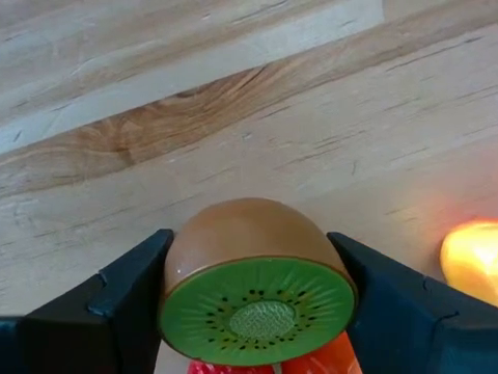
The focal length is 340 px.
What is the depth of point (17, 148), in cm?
9.2
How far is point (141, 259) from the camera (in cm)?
8.1
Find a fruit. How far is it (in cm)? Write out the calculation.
Location: (259, 302)
Edge pixels: (165, 282), (350, 282)
Size in pixels = 350 − 165 = 185 px
True size ≈ 4.2 cm
Distance = focal length × true size / size in pixels = 340 × 4.2 / 185 = 7.7 cm
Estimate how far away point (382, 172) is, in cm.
10.5
